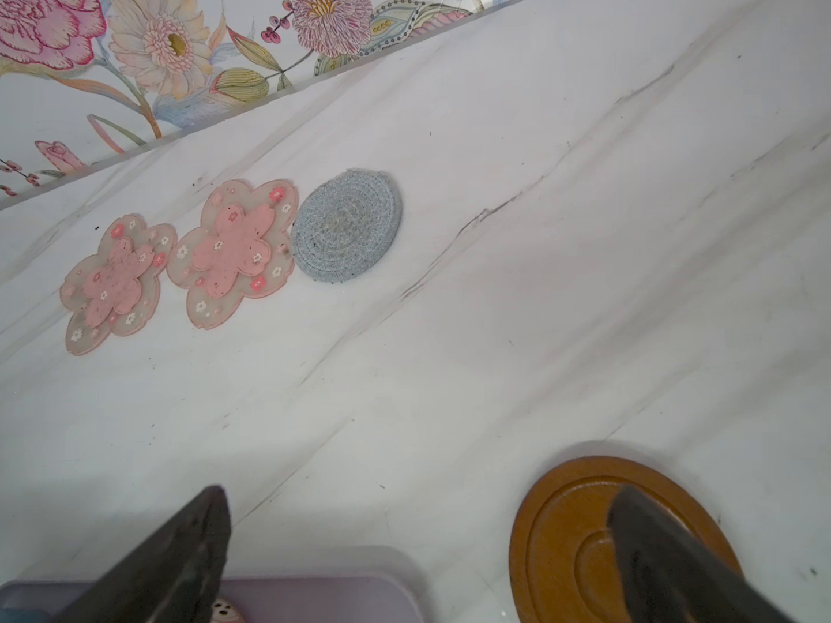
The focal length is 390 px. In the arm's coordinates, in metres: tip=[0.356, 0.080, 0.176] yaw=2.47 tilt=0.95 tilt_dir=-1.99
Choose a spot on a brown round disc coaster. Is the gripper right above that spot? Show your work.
Brown round disc coaster: pixel (566, 581)
Where the gripper would land: (498, 491)
Offset right in the picture: about 0.033 m
Offset up in the picture: about -0.040 m
Picture right, in the arm's axes = (cos(yaw), sin(yaw)) = (cos(2.47), sin(2.47)) = (-0.783, 0.622)
Picture up, in the arm's axes = (-sin(yaw), cos(yaw)) = (-0.622, -0.783)
Move = offset right * picture right + offset up * picture up = 0.033 * (-0.783, 0.622) + (-0.040) * (-0.622, -0.783) = (-0.001, 0.052) m
Target = tip + move = (0.356, 0.080) + (-0.001, 0.052) = (0.355, 0.132) m
Length of the move = sqrt((-0.001)^2 + 0.052^2) = 0.052 m
Lined up (within 0.02 m)? 0.052 >= 0.02, so no
